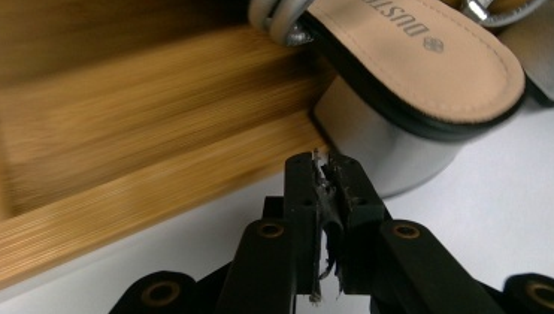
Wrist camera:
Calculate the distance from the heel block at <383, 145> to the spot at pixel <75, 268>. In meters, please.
They're about 0.121 m apart.

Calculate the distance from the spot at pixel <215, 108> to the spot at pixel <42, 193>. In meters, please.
They're about 0.075 m apart.

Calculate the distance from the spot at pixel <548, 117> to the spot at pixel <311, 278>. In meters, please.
They're about 0.178 m apart.

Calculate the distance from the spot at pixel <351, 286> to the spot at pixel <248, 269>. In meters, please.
They're about 0.033 m apart.

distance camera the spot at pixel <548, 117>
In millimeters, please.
The depth is 172 mm.

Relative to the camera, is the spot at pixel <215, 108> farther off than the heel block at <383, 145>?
Yes

